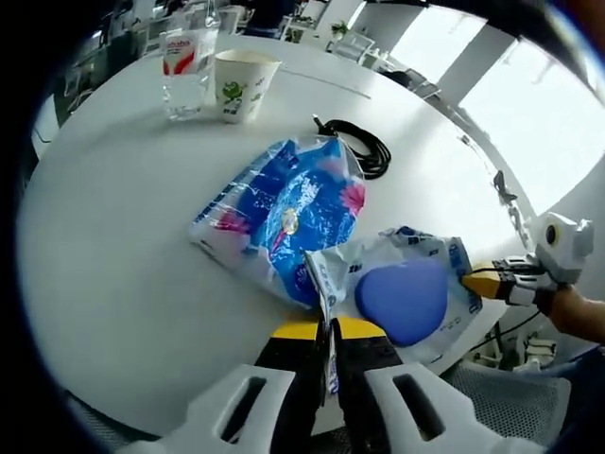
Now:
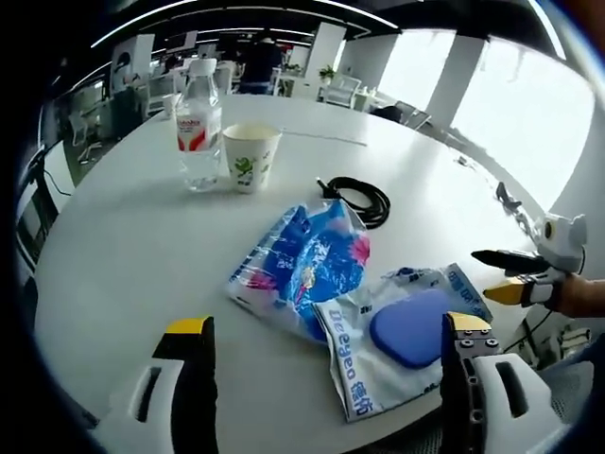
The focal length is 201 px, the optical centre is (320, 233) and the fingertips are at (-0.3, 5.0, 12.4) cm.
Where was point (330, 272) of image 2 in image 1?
[316, 218]
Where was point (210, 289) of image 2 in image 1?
[172, 231]
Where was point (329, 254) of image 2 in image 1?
[317, 198]
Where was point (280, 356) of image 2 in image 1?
[244, 315]
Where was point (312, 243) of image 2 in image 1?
[299, 180]
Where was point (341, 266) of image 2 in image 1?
[330, 213]
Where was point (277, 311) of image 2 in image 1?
[246, 260]
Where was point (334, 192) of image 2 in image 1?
[331, 132]
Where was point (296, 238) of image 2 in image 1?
[280, 175]
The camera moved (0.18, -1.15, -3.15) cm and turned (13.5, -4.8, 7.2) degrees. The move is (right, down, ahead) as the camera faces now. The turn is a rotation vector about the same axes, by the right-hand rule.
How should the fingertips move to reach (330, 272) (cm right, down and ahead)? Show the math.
Same point in image 1: (316, 218)
Lens distortion: small
Corrected for the turn = (316, 218) rotated by (-13.5, 4.8, -7.2) degrees = (334, 265)
Shift in y = 265 - 272 = -7 px, too small to triangulate
Estimated depth ≈ 19.2 cm
Right of the camera = (x - centre x) · depth / focal length = (330 - 320) · 19.2 / 201 = 1.0 cm
Down from the camera = (y - centre y) · depth / focal length = (272 - 233) · 19.2 / 201 = 3.7 cm
From the fingertips = (right, down, depth) - fingertips = (1.0, 3.7, 19.2) - (-0.3, 5.0, 12.4) = (1.3, -1.3, 6.8) cm
Is that point where the fingertips would close? no
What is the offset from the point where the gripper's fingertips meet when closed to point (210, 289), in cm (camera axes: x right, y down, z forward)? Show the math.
Same point in image 1: (172, 231)
Lens distortion: too large to triangulate
Estimated depth ≈ 15.6 cm
Right of the camera ≈ -10.0 cm
Down from the camera ≈ 5.1 cm
From the fingertips = (right, down, depth) - fingertips = (-10.0, 5.1, 15.6) - (-0.3, 5.0, 12.4) = (-9.7, 0.1, 3.2) cm
Is that point where the fingertips would close? no
